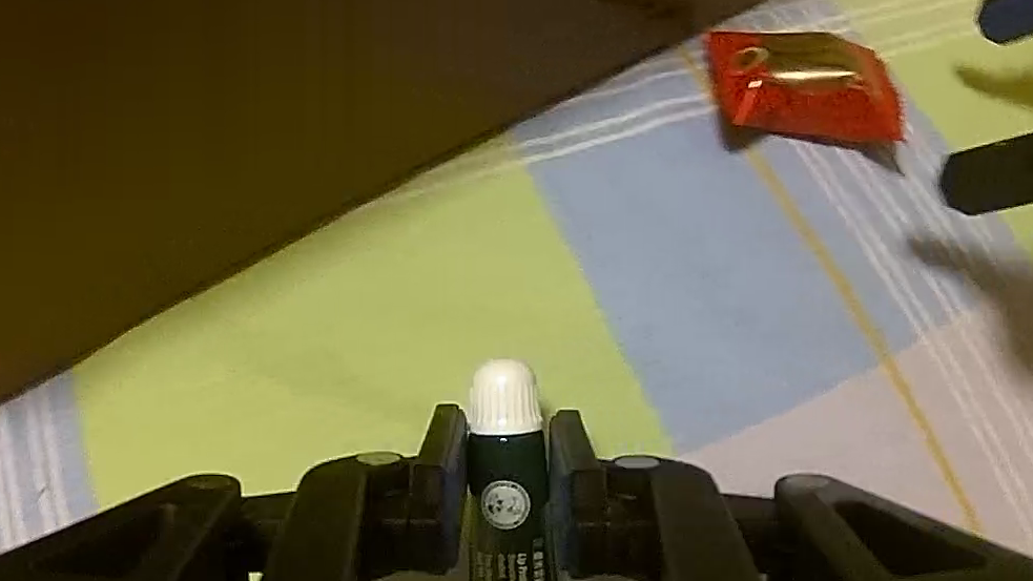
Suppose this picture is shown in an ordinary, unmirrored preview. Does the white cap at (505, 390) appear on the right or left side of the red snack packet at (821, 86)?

Left

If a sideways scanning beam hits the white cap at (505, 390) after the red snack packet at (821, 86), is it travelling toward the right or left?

Left

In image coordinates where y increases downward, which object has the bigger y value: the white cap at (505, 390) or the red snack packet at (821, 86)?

The white cap

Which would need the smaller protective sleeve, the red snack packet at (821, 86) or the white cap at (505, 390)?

The white cap

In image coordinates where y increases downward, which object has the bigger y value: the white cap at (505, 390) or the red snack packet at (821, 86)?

The white cap

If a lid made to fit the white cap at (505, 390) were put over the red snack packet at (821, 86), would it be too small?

Yes

